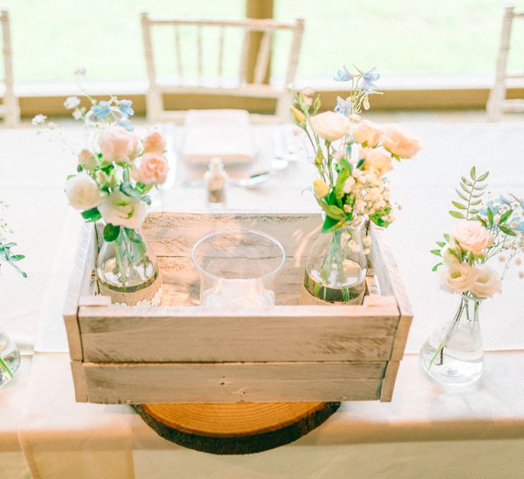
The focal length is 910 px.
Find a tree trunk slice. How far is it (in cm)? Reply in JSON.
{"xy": [236, 424], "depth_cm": 125.2}
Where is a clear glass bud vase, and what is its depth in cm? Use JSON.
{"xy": [456, 347], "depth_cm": 132.7}
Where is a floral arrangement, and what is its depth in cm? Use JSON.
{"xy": [115, 182], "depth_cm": 118.6}
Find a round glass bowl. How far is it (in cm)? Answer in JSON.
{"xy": [237, 267], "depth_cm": 133.3}
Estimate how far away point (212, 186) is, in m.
1.672
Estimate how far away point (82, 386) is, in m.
1.232
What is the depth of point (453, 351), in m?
1.334
